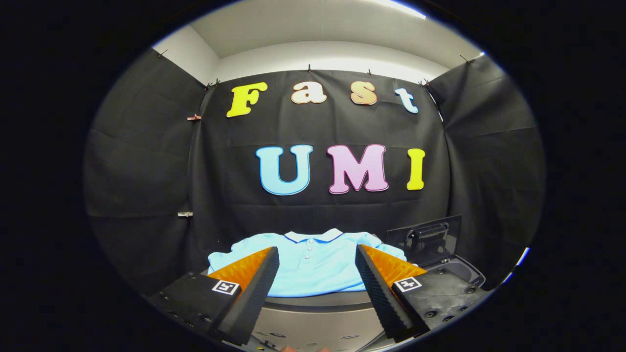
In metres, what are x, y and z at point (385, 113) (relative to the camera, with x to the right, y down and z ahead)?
(0.489, -0.560, 0.959)

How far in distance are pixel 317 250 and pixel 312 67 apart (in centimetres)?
137.2

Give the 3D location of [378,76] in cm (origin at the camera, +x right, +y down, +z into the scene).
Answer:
(51.4, -101.2, 96.8)

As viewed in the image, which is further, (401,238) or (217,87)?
(217,87)

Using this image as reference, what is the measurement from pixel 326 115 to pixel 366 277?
3.351ft

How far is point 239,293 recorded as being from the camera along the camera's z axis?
6.0cm

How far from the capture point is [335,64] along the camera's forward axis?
96.1cm

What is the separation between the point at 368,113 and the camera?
0.954m

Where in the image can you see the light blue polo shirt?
(313,266)

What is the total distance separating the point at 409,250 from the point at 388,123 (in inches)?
36.03

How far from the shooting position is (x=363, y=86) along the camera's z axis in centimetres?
95.9

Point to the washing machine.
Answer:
(318, 313)

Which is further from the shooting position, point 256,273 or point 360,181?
point 360,181

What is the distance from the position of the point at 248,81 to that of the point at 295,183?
992 millimetres

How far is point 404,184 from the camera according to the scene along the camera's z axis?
0.947m

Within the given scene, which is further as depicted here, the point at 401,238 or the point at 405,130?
the point at 405,130

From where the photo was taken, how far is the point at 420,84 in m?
0.980

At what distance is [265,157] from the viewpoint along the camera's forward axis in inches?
35.90

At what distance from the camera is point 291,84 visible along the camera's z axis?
0.933 m

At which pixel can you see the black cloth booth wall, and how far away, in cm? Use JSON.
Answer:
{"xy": [313, 215], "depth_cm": 92.5}
